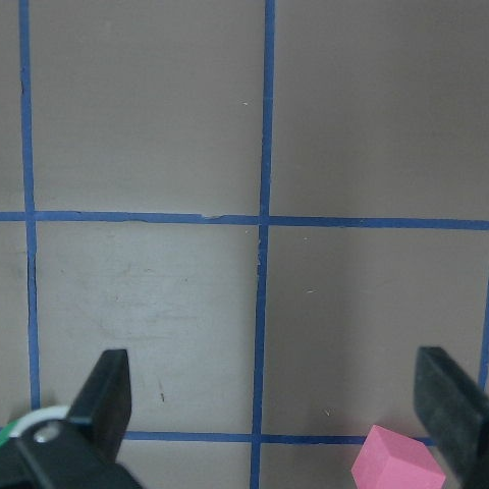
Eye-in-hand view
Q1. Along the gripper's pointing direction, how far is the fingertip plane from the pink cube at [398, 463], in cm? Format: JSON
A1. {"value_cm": 25.2}

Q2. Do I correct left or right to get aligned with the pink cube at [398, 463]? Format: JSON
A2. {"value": "right"}

